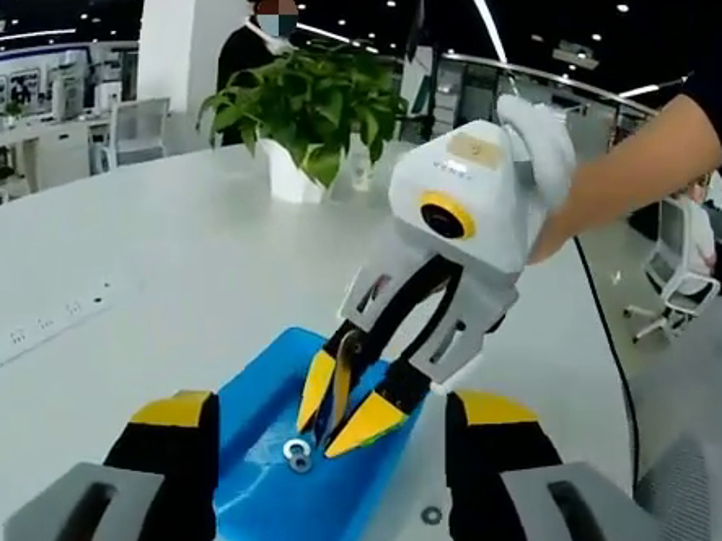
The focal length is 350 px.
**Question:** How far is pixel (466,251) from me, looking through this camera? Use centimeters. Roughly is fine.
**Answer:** 16

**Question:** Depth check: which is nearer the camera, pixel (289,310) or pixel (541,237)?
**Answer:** pixel (541,237)

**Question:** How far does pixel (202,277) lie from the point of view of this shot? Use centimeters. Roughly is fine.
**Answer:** 40

